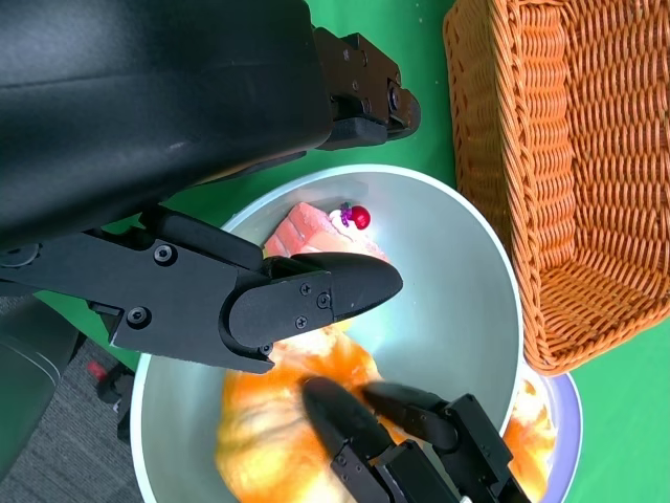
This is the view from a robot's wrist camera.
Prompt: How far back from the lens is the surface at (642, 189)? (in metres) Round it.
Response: That's 0.35 metres.

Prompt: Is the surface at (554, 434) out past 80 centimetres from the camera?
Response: no

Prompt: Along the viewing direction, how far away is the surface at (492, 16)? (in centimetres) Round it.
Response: 23 centimetres.

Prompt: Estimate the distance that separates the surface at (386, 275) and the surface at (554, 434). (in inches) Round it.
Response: Around 12 inches.

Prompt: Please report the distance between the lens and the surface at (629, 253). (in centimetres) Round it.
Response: The camera is 36 centimetres from the surface at (629, 253).

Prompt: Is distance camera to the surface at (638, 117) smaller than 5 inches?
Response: no

